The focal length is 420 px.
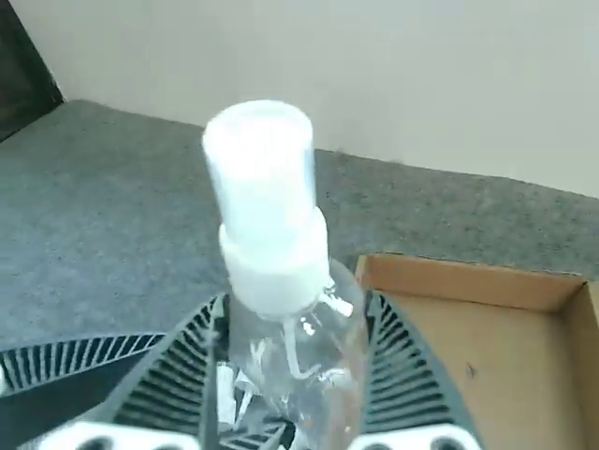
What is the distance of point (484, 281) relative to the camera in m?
0.306

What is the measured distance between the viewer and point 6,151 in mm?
573

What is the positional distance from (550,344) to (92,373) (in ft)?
0.933

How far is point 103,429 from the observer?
0.073 metres

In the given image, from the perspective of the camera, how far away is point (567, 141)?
0.361m

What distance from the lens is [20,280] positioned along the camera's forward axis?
40.0 cm

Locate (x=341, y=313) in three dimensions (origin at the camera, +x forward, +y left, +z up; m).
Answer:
(0.117, -0.008, -0.025)

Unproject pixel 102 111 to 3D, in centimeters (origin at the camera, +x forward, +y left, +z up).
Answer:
(61.8, 30.3, 16.6)

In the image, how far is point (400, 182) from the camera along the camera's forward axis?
1.417ft

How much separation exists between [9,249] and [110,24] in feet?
0.982

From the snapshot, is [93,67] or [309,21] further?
[93,67]

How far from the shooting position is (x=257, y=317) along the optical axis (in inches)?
4.46

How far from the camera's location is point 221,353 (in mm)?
108

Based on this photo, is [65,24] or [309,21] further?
[65,24]

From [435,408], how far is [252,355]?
0.053 meters

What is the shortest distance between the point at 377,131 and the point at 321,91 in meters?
0.073

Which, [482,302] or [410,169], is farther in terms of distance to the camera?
[410,169]

